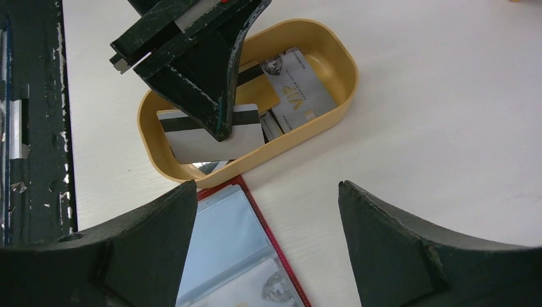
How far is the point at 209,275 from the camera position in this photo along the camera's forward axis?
0.743 feet

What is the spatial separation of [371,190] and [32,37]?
411 mm

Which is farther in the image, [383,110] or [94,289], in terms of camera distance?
[383,110]

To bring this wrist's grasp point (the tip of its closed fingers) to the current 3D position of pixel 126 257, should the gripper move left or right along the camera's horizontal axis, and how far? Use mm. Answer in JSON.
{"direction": "left", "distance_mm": 38}

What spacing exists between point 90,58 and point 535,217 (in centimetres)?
46.1

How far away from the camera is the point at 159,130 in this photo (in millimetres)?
254

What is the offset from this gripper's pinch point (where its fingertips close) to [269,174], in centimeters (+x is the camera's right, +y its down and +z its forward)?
(0.1, 0.1, 10.6)

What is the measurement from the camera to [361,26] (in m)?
0.296

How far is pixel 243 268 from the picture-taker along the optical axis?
0.741ft

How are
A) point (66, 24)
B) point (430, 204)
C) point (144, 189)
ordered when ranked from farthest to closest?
point (66, 24) → point (144, 189) → point (430, 204)

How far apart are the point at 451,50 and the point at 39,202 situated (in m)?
0.435

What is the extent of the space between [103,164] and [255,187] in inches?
6.03

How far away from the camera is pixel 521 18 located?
284 mm

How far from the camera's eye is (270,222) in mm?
243

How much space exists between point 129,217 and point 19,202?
259mm

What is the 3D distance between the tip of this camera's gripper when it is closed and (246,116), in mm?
91

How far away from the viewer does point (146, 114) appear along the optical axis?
242 mm

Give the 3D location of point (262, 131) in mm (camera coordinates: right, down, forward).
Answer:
(-6, -20, 235)

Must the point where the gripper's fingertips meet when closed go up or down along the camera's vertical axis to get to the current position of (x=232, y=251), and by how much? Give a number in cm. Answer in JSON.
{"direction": "down", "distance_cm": 6.4}

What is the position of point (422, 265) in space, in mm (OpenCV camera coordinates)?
(38, 27, 67)

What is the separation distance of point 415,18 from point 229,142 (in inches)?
9.46

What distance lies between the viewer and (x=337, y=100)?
263mm

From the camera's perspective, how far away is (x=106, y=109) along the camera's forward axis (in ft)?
0.948

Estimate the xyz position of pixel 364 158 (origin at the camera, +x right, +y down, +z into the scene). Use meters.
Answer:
(0.087, 0.004, 0.254)

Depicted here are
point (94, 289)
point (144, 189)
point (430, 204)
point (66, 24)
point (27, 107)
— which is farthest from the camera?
point (66, 24)

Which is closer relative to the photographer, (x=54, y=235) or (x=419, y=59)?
(x=54, y=235)

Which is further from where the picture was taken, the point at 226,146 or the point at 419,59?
the point at 419,59
